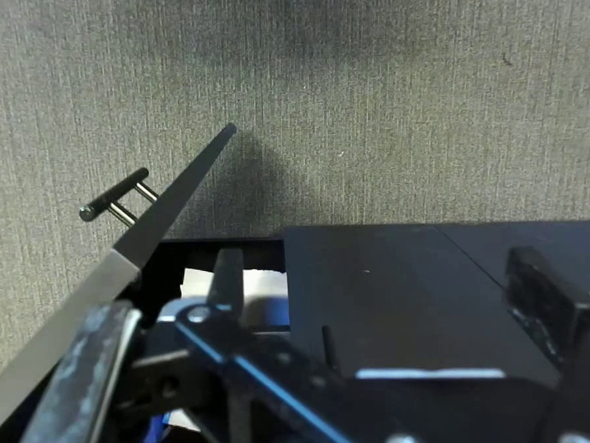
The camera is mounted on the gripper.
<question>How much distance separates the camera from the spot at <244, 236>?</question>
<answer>1135 mm</answer>
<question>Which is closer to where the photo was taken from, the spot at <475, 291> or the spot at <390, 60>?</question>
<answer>The spot at <475, 291></answer>
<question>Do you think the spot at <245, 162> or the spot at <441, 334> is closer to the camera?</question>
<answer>The spot at <441, 334></answer>
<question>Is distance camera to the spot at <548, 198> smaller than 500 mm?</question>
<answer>No</answer>
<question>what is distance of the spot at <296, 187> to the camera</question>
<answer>1104 mm</answer>
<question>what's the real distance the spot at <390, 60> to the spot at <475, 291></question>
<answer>548 mm</answer>
